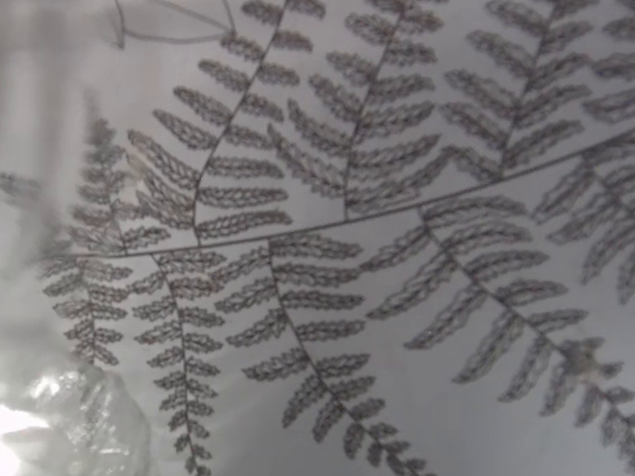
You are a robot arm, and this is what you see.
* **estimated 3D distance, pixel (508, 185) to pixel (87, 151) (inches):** 2.8
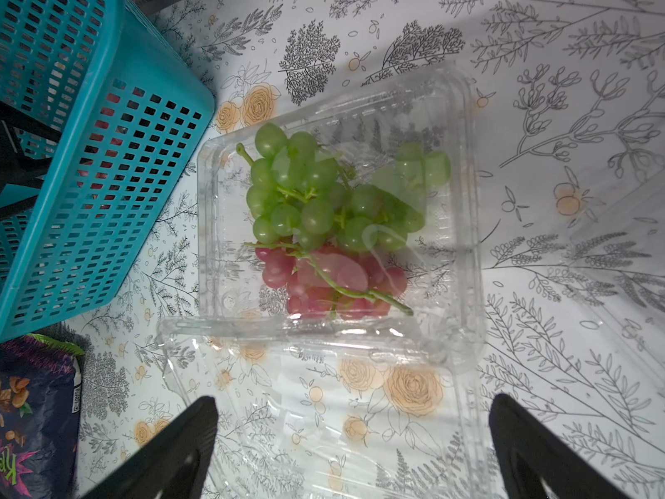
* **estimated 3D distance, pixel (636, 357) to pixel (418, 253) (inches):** 4.8
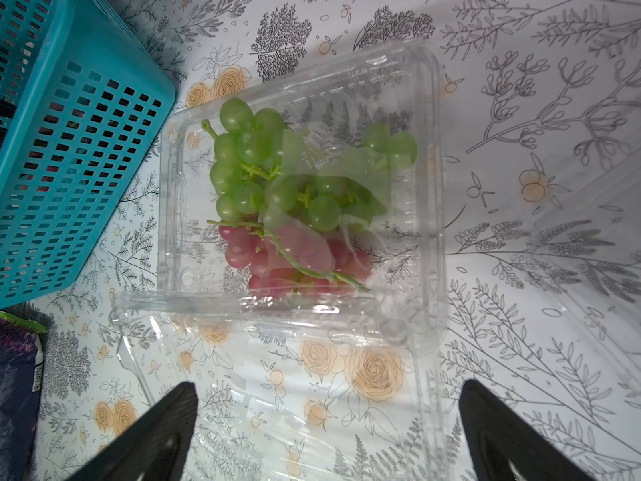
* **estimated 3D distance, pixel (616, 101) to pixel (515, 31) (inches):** 2.5
